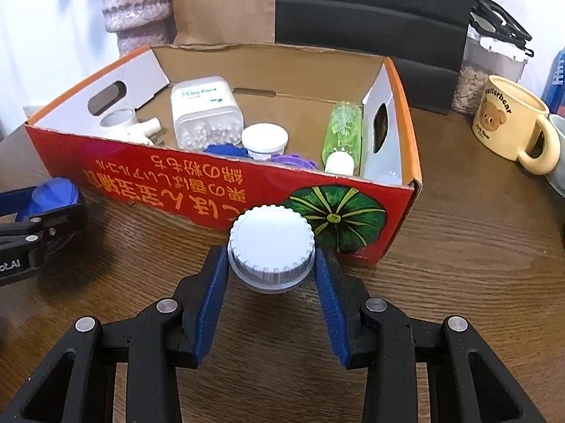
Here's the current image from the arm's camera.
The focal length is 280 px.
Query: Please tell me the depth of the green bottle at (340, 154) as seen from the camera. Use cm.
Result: Close to 20.7 cm.
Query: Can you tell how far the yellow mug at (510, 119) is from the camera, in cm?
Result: Maybe 22.6 cm.
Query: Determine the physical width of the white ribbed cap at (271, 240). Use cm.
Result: Something like 3.6 cm.
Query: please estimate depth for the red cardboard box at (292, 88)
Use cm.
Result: 33.6 cm.
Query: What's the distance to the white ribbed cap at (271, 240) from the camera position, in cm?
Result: Its depth is about 11.7 cm.
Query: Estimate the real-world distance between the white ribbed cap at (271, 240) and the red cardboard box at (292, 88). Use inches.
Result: The distance is about 10.3 in.
